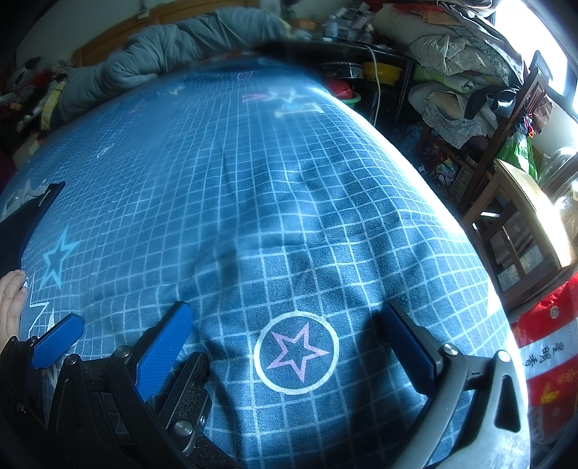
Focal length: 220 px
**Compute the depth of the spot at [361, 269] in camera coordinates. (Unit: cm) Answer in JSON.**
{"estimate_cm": 12}

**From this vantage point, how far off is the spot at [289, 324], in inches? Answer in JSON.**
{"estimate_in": 4}

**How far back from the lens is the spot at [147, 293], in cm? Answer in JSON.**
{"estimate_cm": 12}

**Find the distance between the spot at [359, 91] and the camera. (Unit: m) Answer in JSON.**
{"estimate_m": 0.99}

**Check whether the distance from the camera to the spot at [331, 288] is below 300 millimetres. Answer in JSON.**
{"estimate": true}

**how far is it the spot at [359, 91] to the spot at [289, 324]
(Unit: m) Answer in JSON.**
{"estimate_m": 1.33}

